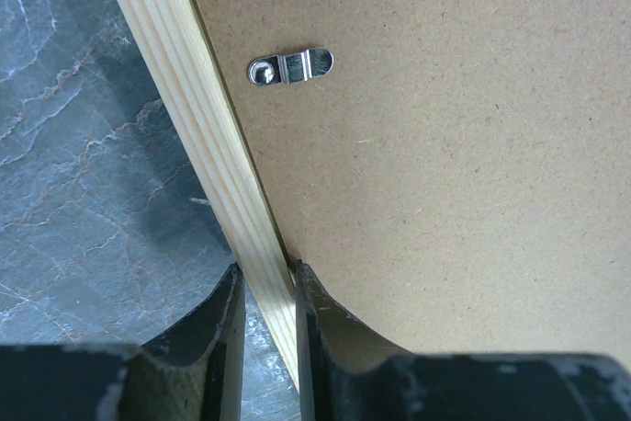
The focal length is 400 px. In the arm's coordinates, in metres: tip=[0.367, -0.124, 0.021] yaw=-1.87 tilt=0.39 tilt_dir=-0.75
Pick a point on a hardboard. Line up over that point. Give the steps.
Hardboard: at (458, 158)
Going straight down, the gripper lands at: (271, 269)
Offset right in the image ≈ 0.070 m
Offset up in the image ≈ 0.038 m
Image right, in the arm's axes = (cos(yaw), sin(yaw)) = (cos(-1.87), sin(-1.87)) = (-0.295, -0.956)
Image up, in the arm's axes = (-sin(yaw), cos(yaw)) = (0.956, -0.295)
Move = offset right * image right + offset up * image up = 0.070 * (-0.295, -0.956) + 0.038 * (0.956, -0.295) = (0.016, -0.078) m
Target = tip + move = (0.367, -0.124) + (0.016, -0.078) = (0.383, -0.202) m
Distance to move = sqrt(0.016^2 + (-0.078)^2) = 0.080 m
Lined up before moving (within 0.02 m)? 0.080 >= 0.02, so no
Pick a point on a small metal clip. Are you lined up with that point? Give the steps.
Small metal clip: at (294, 68)
Going straight down, the gripper lands at: (271, 269)
Offset right in the image ≈ 0.009 m
Offset up in the image ≈ 0.071 m
Image right, in the arm's axes = (cos(yaw), sin(yaw)) = (cos(-1.87), sin(-1.87)) = (-0.295, -0.956)
Image up, in the arm's axes = (-sin(yaw), cos(yaw)) = (0.956, -0.295)
Move = offset right * image right + offset up * image up = 0.009 * (-0.295, -0.956) + 0.071 * (0.956, -0.295) = (0.065, -0.030) m
Target = tip + move = (0.367, -0.124) + (0.065, -0.030) = (0.432, -0.154) m
Distance to move = sqrt(0.065^2 + (-0.030)^2) = 0.072 m
Lined up (within 0.02 m)? 0.072 >= 0.02, so no
